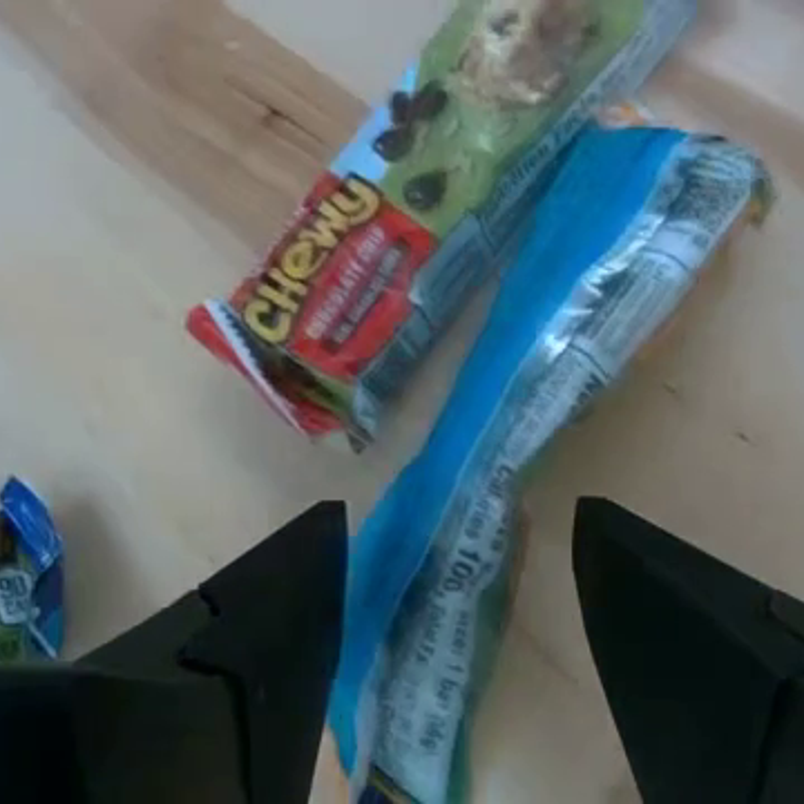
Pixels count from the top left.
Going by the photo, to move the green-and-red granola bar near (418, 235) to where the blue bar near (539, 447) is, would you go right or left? right
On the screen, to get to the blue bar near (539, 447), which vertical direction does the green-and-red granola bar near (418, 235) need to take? down
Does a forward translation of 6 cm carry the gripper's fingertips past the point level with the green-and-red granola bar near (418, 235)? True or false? true
